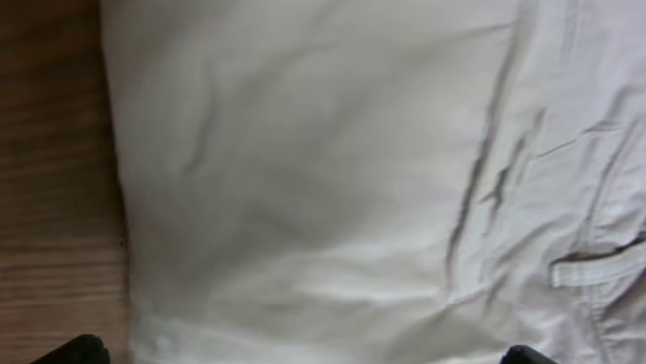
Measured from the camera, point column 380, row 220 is 16.3 cm away.
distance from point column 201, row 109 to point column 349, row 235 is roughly 6.5 cm
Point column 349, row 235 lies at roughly 16.2 cm from the camera.
